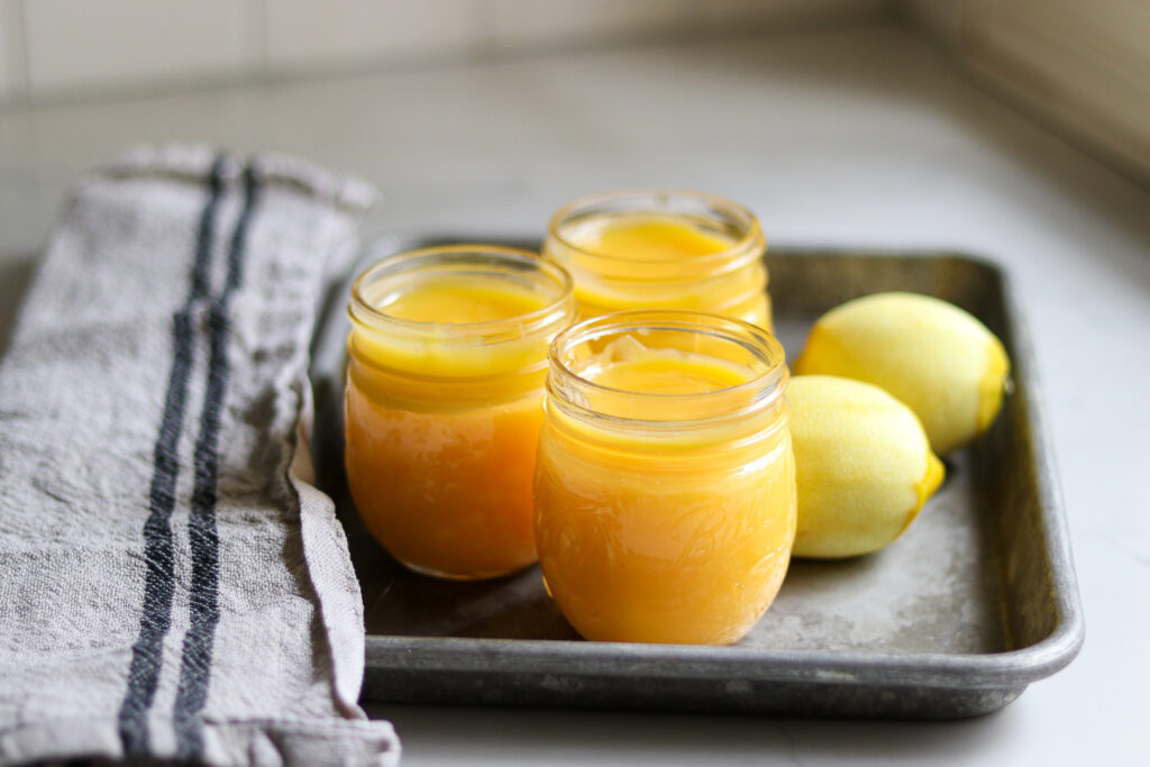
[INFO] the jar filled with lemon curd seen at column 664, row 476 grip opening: 2.8 inches.
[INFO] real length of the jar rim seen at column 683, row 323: 2.8 inches.
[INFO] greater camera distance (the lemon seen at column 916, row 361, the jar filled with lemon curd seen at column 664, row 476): The lemon.
